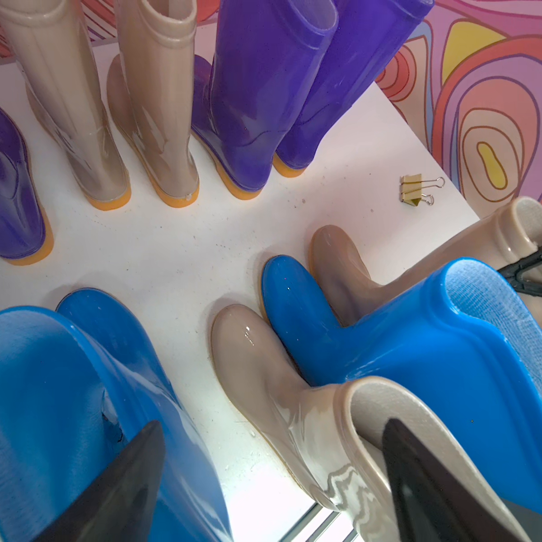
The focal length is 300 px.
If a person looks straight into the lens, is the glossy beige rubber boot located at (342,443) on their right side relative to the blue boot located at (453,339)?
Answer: yes
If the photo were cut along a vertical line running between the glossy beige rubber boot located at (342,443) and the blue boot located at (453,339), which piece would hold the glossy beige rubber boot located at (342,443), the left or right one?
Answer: left
